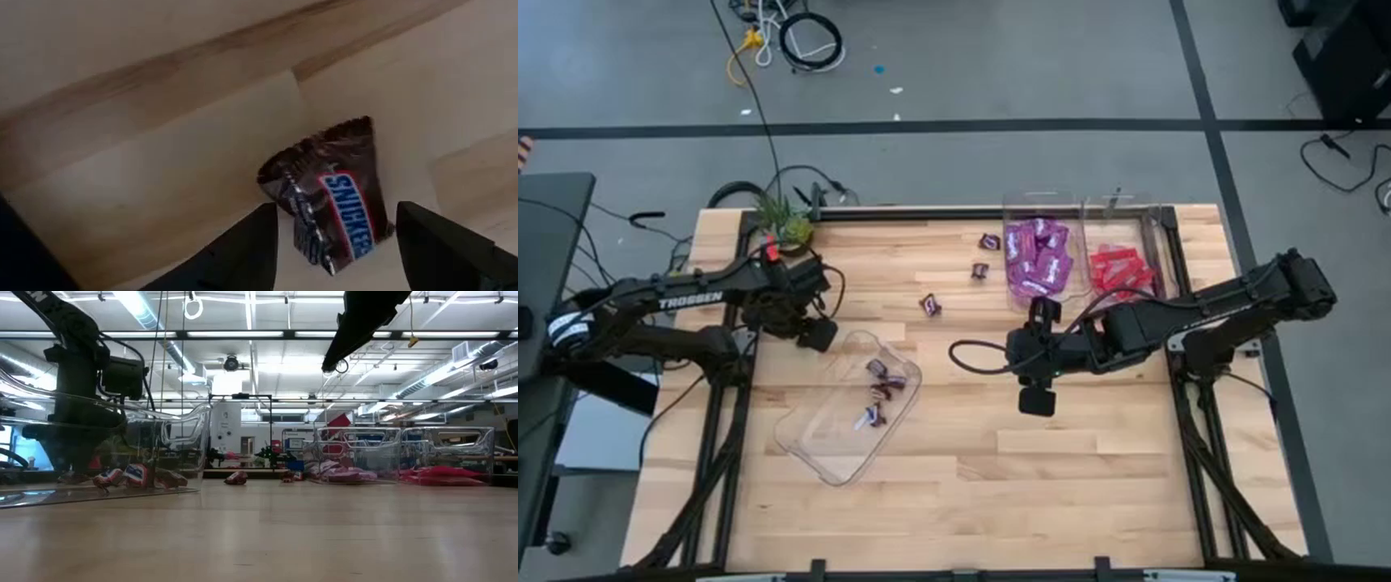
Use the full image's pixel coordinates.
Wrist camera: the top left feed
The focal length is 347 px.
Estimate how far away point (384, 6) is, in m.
0.099
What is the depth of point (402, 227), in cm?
10.0
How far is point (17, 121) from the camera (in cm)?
10.3
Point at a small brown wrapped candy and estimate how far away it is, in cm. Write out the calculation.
Pixel: (325, 208)
Edges: (306, 138), (372, 248)
Size in pixels = sqrt((372 - 306)**2 + (248 - 138)**2) = 128 px
Real size ~ 3.9 cm
Depth = focal length * real size / size in pixels = 347 * 3.9 / 128 = 10.6 cm
